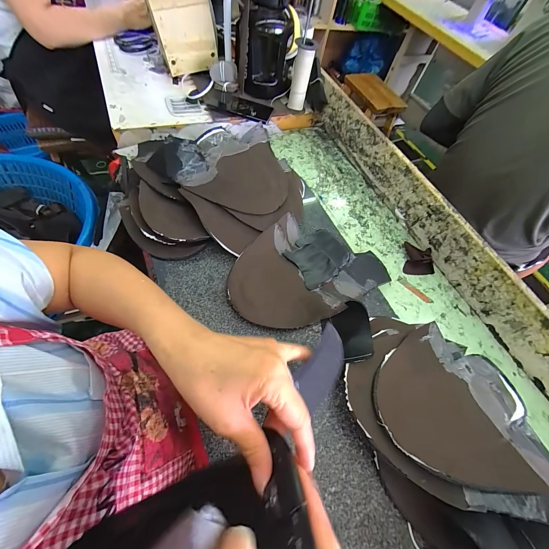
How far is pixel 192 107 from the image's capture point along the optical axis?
2.039 feet

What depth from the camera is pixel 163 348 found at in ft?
0.596

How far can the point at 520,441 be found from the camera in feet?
0.890

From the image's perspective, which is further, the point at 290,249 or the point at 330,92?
the point at 330,92

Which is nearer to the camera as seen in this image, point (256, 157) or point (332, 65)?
point (256, 157)

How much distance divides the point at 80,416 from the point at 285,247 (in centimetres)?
33.3

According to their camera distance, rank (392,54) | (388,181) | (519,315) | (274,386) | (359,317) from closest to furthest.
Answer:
(274,386) → (359,317) → (519,315) → (388,181) → (392,54)

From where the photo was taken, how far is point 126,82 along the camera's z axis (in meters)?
0.628

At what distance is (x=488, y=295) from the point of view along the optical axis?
442 millimetres

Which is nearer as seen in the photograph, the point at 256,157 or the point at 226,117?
the point at 256,157

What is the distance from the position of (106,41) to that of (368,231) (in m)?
0.927

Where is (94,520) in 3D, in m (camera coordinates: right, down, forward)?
(-0.143, 0.195, 0.194)

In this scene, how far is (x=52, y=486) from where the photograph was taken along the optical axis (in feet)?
0.538

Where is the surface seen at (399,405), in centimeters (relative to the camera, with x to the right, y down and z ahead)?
(15.1, 15.8, 29.4)

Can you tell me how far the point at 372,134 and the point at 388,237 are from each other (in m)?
0.250

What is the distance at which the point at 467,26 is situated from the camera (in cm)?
145.5

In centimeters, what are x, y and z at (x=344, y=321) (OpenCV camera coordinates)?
(9.9, 6.6, 34.2)

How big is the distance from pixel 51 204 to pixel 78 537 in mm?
836

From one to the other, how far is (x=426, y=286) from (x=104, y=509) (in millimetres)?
553

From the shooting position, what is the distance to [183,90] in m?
0.651

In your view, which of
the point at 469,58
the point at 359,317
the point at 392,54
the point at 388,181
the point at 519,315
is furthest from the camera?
the point at 392,54

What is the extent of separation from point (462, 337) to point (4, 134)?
2.297 m

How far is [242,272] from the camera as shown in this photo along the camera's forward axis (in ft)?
1.276
